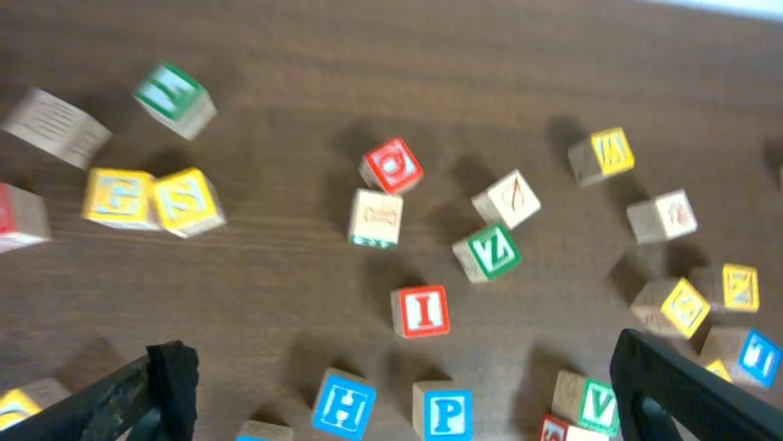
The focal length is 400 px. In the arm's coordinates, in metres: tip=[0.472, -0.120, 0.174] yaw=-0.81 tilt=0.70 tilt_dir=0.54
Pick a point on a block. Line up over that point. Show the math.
Block: pixel (47, 123)
Where the gripper would land: (341, 328)
Error right in the image: about -0.180 m
Error up in the image: about 0.118 m
Image right, in the arm's axes = (cos(yaw), sin(yaw)) = (cos(-0.81), sin(-0.81)) = (0.689, -0.724)
Image up, in the arm's axes = (-sin(yaw), cos(yaw)) = (0.724, 0.689)
Move = error right * image right + error up * image up = -0.180 * (0.689, -0.724) + 0.118 * (0.724, 0.689) = (-0.039, 0.212) m
Target = tip + move = (0.472, -0.120) + (-0.039, 0.212) = (0.433, 0.092) m
Distance to move = sqrt((-0.039)^2 + 0.212^2) = 0.216 m
Already lined up (within 0.02 m)? 0.216 >= 0.02, so no
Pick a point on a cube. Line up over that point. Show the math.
Cube: pixel (175, 99)
Where the gripper would land: (341, 328)
Error right in the image: about -0.112 m
Error up in the image: about 0.139 m
Image right, in the arm's axes = (cos(yaw), sin(yaw)) = (cos(-0.81), sin(-0.81)) = (0.689, -0.724)
Image up, in the arm's axes = (-sin(yaw), cos(yaw)) = (0.724, 0.689)
Move = error right * image right + error up * image up = -0.112 * (0.689, -0.724) + 0.139 * (0.724, 0.689) = (0.023, 0.177) m
Target = tip + move = (0.472, -0.120) + (0.023, 0.177) = (0.495, 0.057) m
Distance to move = sqrt(0.023^2 + 0.177^2) = 0.178 m
Already lined up (within 0.02 m)? 0.178 >= 0.02, so no
